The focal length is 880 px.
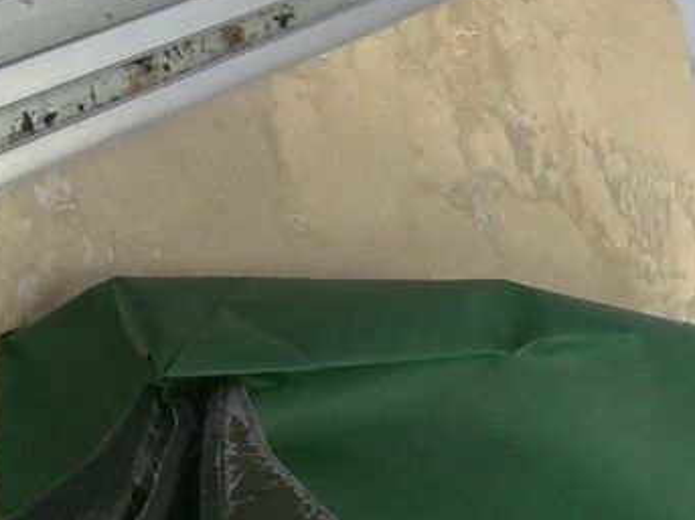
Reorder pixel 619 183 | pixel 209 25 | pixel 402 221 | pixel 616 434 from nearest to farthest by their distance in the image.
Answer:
pixel 616 434 < pixel 209 25 < pixel 402 221 < pixel 619 183

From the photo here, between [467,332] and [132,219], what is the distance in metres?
0.08

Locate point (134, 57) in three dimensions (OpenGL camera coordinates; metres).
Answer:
(-0.058, 0.055, -0.232)

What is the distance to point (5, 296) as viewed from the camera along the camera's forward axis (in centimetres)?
18.9

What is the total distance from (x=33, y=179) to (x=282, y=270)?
0.07 m

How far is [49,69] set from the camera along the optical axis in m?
0.22

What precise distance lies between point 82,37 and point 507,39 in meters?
0.14

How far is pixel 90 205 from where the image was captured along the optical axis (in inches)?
7.95

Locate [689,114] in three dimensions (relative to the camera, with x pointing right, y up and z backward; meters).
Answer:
(0.134, 0.058, -0.364)

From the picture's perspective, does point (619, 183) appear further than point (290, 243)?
Yes

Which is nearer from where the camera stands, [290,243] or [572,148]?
[290,243]

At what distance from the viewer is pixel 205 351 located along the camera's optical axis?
0.16 metres

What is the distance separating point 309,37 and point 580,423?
135 mm

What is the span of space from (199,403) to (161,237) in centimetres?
9.2

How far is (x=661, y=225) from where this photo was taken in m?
0.35

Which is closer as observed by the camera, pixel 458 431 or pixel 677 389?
pixel 458 431

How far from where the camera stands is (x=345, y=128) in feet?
0.82

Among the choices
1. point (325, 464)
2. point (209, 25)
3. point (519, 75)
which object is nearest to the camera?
point (325, 464)

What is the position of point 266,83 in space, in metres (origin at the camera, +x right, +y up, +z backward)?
(-0.022, 0.047, -0.234)

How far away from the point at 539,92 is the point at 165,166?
0.15 metres

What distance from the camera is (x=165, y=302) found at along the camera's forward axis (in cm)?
18.1

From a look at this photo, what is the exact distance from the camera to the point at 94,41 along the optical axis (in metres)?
0.23

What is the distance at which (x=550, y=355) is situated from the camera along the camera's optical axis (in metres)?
0.21
